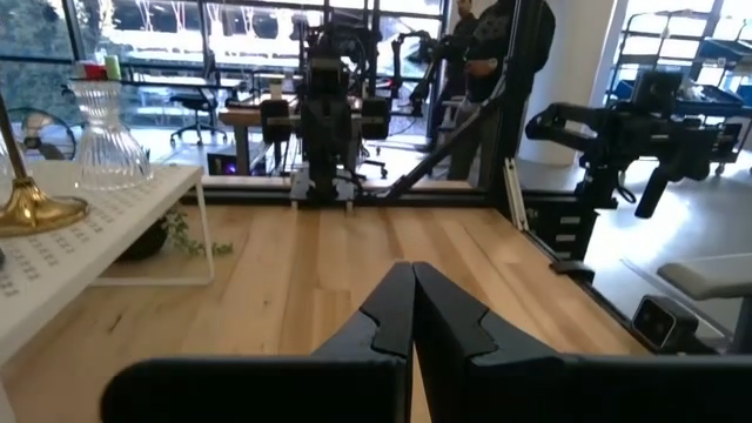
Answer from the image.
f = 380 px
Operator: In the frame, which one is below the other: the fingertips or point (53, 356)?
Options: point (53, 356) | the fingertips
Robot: point (53, 356)
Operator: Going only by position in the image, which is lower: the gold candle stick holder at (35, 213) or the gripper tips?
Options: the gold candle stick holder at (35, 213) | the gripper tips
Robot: the gripper tips
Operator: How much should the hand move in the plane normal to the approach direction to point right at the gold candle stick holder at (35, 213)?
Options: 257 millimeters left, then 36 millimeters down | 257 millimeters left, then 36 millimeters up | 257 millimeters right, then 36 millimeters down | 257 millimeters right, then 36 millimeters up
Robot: 257 millimeters left, then 36 millimeters down
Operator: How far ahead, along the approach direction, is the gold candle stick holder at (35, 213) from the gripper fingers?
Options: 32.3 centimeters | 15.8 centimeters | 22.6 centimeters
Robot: 15.8 centimeters
